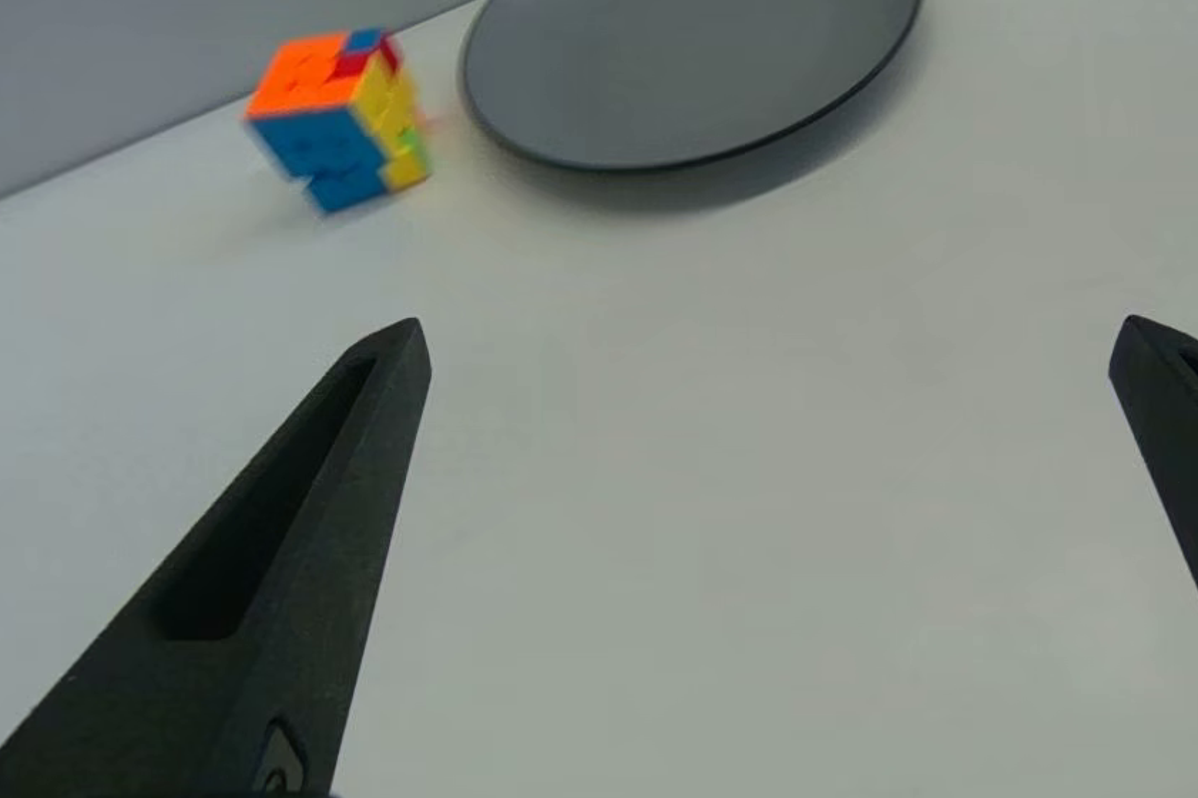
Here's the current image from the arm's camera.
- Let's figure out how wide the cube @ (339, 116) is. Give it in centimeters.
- Somewhere near 7.1 centimeters.
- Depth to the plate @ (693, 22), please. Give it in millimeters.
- It's about 457 millimeters away.
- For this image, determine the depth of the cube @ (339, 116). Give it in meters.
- Estimated at 0.400 meters.
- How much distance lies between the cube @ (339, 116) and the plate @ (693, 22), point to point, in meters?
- 0.175 meters
